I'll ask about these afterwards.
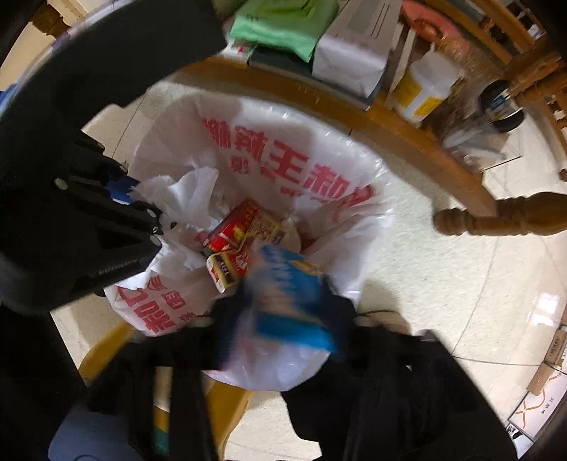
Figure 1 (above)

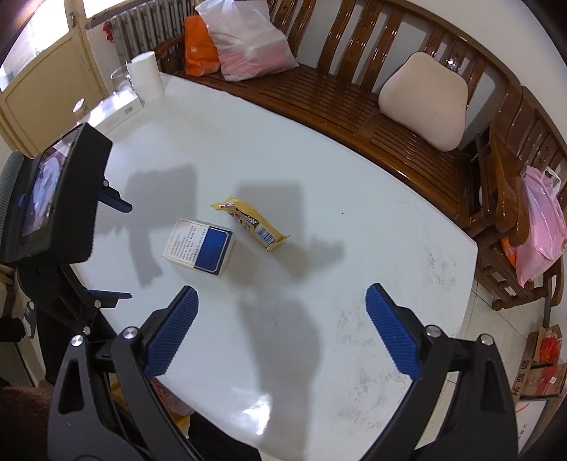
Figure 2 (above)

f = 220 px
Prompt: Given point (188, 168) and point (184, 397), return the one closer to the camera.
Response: point (184, 397)

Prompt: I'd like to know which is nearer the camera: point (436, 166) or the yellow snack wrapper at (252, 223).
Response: yellow snack wrapper at (252, 223)

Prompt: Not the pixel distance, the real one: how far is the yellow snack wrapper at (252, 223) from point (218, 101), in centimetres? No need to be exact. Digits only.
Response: 33

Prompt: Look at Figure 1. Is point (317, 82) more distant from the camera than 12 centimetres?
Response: yes

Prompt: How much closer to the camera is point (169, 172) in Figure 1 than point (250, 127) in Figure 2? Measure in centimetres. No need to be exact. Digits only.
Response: 19

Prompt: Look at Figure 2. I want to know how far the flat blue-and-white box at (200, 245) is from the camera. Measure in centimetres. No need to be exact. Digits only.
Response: 26

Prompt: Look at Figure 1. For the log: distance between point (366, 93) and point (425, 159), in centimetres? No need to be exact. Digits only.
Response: 11

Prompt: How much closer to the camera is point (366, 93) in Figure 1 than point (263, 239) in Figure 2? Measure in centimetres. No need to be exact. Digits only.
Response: 9

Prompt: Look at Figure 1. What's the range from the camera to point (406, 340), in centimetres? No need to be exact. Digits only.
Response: 7

